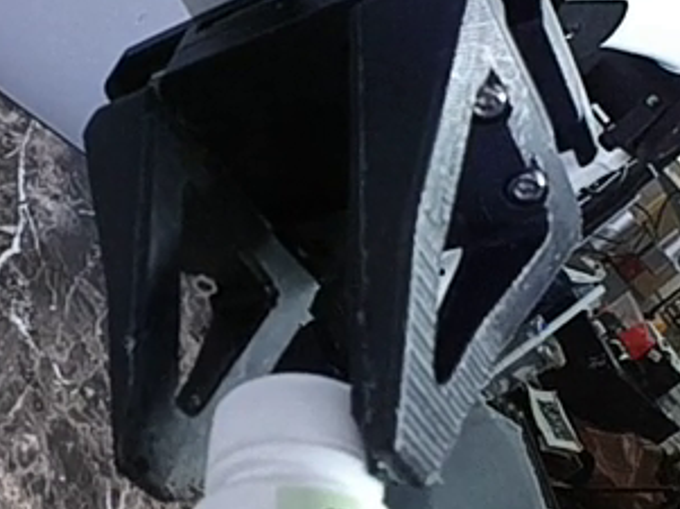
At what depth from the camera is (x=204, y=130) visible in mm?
162

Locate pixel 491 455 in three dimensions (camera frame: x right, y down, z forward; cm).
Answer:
(18.7, 24.7, 92.3)

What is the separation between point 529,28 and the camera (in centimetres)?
15.1

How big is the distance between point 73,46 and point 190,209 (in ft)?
1.864

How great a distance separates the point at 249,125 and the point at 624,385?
11.858 feet

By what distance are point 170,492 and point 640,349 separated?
13.184 feet

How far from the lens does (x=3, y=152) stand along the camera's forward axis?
1.811 ft

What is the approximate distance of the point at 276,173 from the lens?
0.171 metres

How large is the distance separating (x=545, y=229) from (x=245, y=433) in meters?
0.074

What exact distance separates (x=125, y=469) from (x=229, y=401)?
0.026 metres

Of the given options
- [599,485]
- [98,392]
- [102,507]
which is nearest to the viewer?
[102,507]

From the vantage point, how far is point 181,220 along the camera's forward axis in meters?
0.147

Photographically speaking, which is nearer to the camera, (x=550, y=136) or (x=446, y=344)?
(x=446, y=344)

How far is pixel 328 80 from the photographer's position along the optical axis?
0.150 meters

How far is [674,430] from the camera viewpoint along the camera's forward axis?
369.5 centimetres

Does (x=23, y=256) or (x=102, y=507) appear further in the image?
(x=23, y=256)

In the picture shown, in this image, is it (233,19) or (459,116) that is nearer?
(459,116)

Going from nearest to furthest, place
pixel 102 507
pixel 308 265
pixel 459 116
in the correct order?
1. pixel 459 116
2. pixel 308 265
3. pixel 102 507

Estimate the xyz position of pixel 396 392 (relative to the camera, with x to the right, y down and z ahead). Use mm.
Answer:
(8, 19, 104)

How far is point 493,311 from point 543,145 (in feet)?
0.124

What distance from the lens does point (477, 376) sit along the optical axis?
0.126m

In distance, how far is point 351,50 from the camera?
0.426 feet

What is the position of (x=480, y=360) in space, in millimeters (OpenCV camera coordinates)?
(23, 18, 127)
